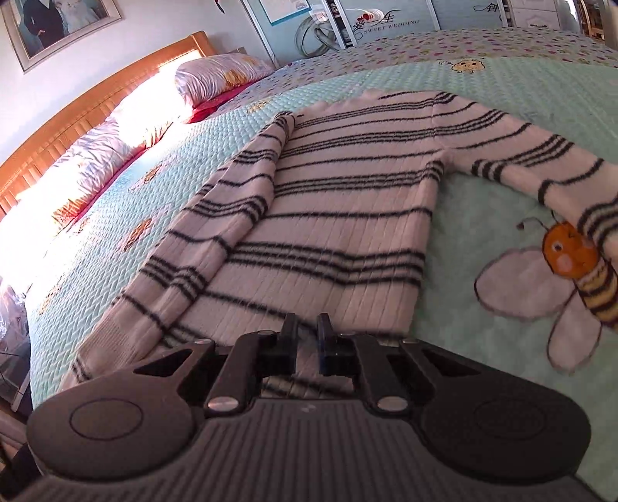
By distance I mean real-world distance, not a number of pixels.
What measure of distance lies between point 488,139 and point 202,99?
4.370ft

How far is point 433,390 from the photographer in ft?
0.20

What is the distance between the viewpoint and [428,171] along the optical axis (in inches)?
7.97

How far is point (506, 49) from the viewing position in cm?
49.0

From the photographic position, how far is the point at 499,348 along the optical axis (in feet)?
0.37

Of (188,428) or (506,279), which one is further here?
(506,279)

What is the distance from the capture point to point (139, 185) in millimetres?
731

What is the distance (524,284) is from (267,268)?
17.1 centimetres

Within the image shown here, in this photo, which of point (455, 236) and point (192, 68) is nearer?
point (455, 236)

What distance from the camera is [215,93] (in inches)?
48.44

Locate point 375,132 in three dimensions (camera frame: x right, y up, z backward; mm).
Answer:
(77, 139, -311)

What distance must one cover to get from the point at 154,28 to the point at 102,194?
4.589ft

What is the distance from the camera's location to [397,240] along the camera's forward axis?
17.4cm

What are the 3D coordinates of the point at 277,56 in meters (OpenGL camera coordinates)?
(-0.306, 1.826, -2.235)

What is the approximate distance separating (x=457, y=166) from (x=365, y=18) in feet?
7.48

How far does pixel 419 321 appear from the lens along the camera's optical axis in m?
0.14

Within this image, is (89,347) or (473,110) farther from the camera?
(473,110)

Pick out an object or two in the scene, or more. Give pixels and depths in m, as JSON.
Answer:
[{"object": "striped sweater", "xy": [328, 201], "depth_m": 0.238}]
